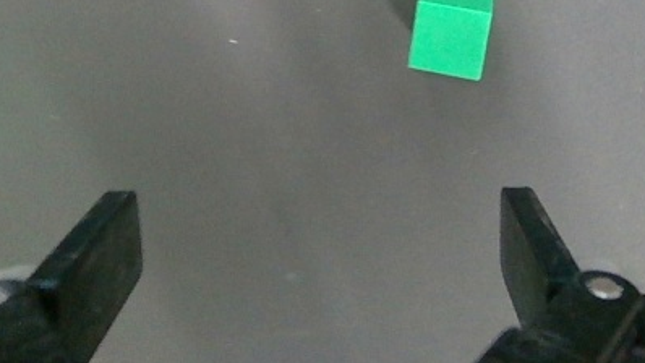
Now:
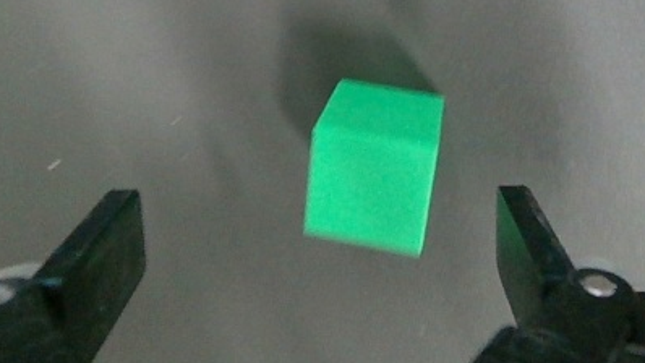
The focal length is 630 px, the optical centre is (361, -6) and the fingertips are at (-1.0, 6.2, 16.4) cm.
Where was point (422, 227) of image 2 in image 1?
[481, 61]
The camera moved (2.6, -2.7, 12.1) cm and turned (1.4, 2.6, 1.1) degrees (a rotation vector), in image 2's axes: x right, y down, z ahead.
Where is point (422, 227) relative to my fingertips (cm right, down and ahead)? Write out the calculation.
Match in image 1: (481, 61)
Lens distortion: small
Corrected for the turn = (481, 61) rotated by (-1.4, -2.6, -1.1) degrees = (453, 74)
Parallax in y = 74 - 227 = -153 px
Pixels from centre = 74 - (-6) = 80 px
Depth = (focal length * move down - pixels from centre * move ahead) / parallax = (630 * (-2.7) - 80 * 12.1) / (-153) = (-1701 - 968) / (-153) = -2669 / (-153) = 17.4 cm
Right of the camera = (x - centre x) * depth / focal length = (422 - 361) * 17.4 / 630 = 1.7 cm
Down from the camera = (y - centre y) * depth / focal length = (227 - (-6)) * 17.4 / 630 = 6.4 cm
Offset = (right, down, depth) - fingertips = (1.7, 6.4, 17.4) - (-1.0, 6.2, 16.4) = (2.7, 0.2, 1.0) cm
If I closed now, would that point be between the fingertips? maybe
